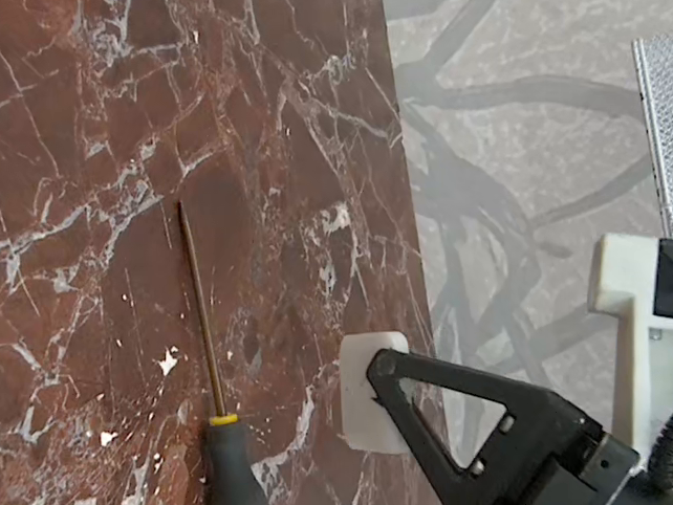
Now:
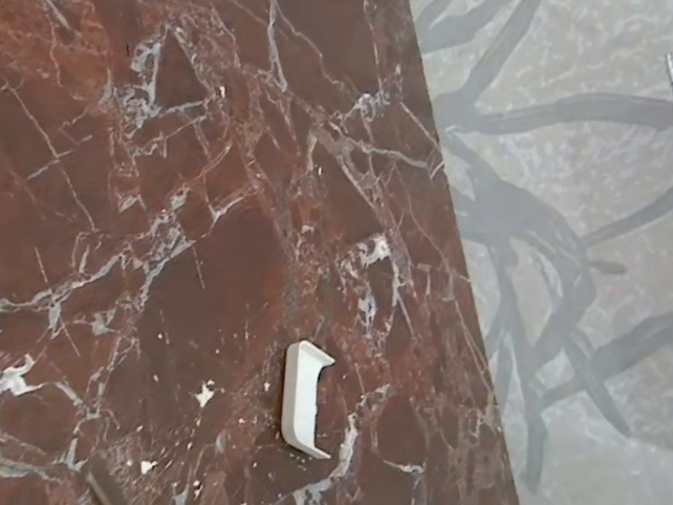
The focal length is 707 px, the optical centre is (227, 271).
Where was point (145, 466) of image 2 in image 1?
[105, 438]
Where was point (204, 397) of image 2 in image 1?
[168, 365]
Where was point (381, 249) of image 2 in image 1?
[342, 218]
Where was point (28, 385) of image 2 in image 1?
out of view
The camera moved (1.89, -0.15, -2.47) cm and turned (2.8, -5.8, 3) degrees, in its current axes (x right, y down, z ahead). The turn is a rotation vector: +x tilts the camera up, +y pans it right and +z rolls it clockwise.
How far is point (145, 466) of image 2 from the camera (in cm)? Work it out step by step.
Match in image 1: (105, 438)
Lens distortion: small, but non-square pixels can throw off triangulation
Estimated depth ≈ 30.1 cm
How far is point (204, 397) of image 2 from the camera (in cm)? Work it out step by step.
Match in image 1: (168, 365)
Lens distortion: small, but non-square pixels can throw off triangulation
Estimated depth ≈ 33.9 cm
